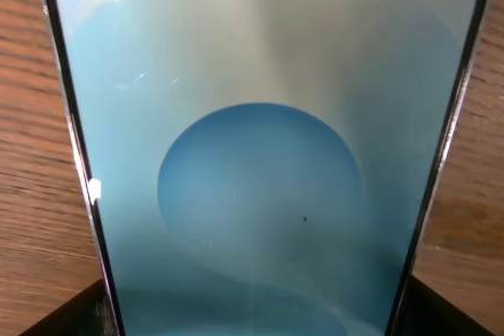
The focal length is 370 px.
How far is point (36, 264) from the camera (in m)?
0.105
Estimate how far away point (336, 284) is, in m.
0.081
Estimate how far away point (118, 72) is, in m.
0.062
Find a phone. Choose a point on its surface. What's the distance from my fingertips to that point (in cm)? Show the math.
Where the fingertips would meet: pixel (247, 298), depth ≈ 9.5 cm
Phone: pixel (265, 73), depth ≈ 6.3 cm
Forward = object depth − fingertip depth = 6.3 − 9.5 = -3.2 cm
Right of the fingertips ≈ 0.3 cm
Down from the fingertips ≈ -4.9 cm
Total distance = √(forward² + right² + down²) = √((-3.2)² + 0.3² + (-4.9)²) = 5.9 cm
